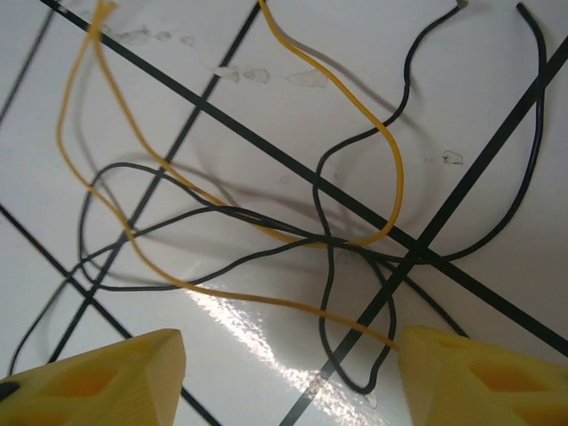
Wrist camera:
If I'm looking through this camera, how far away is the spot at [404, 135] (mm)?
Answer: 117 mm
How far off is the glossy tiled tabletop at pixel [257, 333] from whoever took this picture (mm)?
Answer: 131 mm
Checking: how far is the spot at [339, 366] from my camera right now (mm)?
Answer: 121 mm
